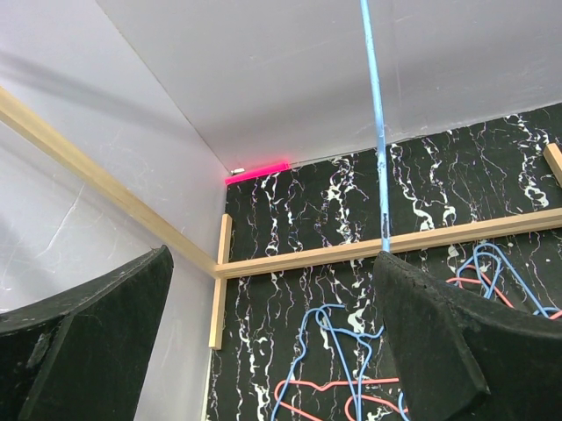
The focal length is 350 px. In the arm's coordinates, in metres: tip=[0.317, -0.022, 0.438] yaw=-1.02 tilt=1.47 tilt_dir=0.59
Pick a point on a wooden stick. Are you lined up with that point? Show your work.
Wooden stick: at (18, 117)
Going straight down, the gripper lands at: (377, 385)
Gap right in the picture ≈ -0.265 m
Gap up in the picture ≈ 0.192 m
Picture right, in the arm's axes = (cos(yaw), sin(yaw)) = (cos(-1.02), sin(-1.02)) = (0.523, -0.852)
Picture up, in the arm's axes = (-sin(yaw), cos(yaw)) = (0.852, 0.523)
Move = gap right · picture right + gap up · picture up = -0.265 · (0.523, -0.852) + 0.192 · (0.852, 0.523) = (0.025, 0.326) m
New position = tip + move = (0.317, -0.022) + (0.025, 0.326) = (0.342, 0.304) m
Distance to move = √(0.025² + 0.326²) = 0.327 m
Lined up (within 0.02 m)? 0.327 ≥ 0.02, so no
